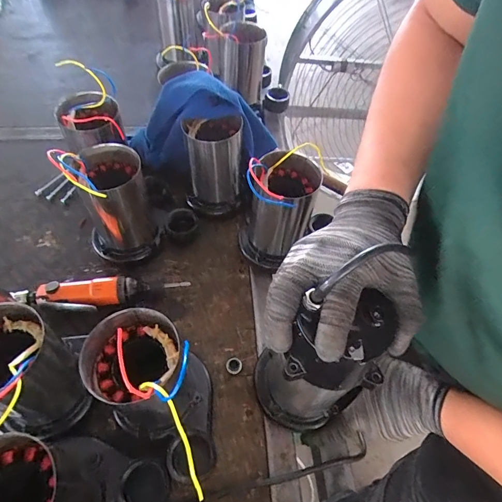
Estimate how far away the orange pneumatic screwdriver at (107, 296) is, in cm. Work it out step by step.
Edge pixels: (0, 301), (188, 286)
True size parallel to the image plane ≈ 28.6 cm
Apparent size = √((188 - 0)² + (301 - 286)²) = 189 px
Focal length ≈ 360 px
Depth = focal length × true size / apparent size = 360 × 28.6 / 189 = 54.5 cm
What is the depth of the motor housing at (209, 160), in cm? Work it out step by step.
Edge pixels: (212, 118), (217, 217)
True size parallel to the image plane ≈ 16.5 cm
Apparent size = √((217 - 212)² + (217 - 118)²) = 99 px
Depth = focal length × true size / apparent size = 360 × 16.5 / 99 = 60.0 cm
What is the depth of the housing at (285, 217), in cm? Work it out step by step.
Edge pixels: (296, 153), (259, 267)
True size parallel to the image plane ≈ 18.4 cm
Apparent size = √((296 - 259)² + (267 - 153)²) = 120 px
Depth = focal length × true size / apparent size = 360 × 18.4 / 120 = 55.2 cm
